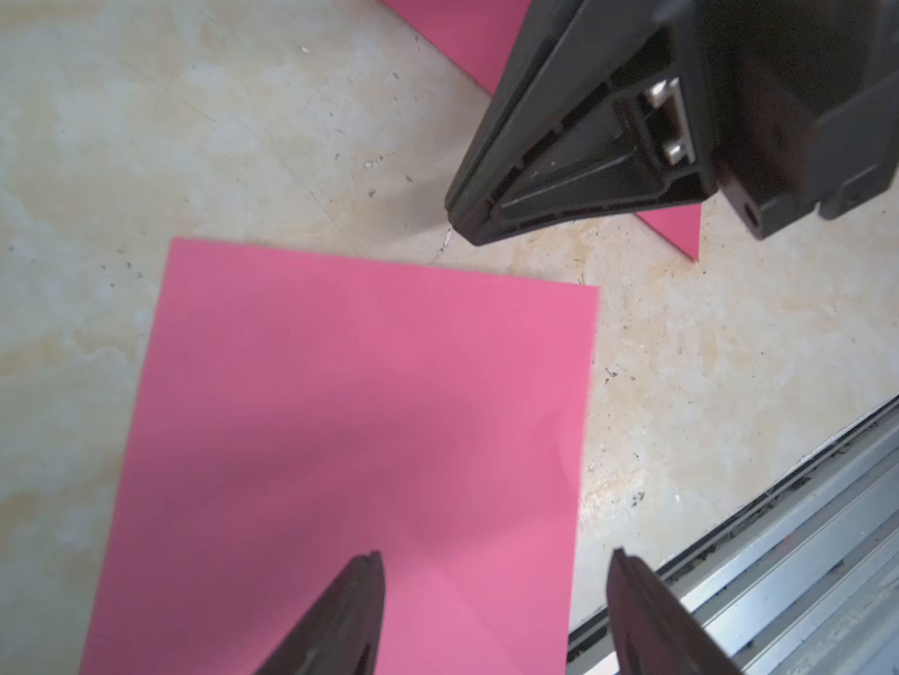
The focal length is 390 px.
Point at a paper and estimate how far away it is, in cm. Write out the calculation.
Position in the image: (359, 412)
Endpoints: (124, 456), (577, 508)
Span in the image = √((577 - 124)² + (508 - 456)²) = 456 px
True span ≈ 19.2 cm
Distance from the camera = focal length × true span / span in the image = 390 × 19.2 / 456 = 16.4 cm
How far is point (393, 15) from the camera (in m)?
0.21
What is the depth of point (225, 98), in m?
0.18
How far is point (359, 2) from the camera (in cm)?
20.5
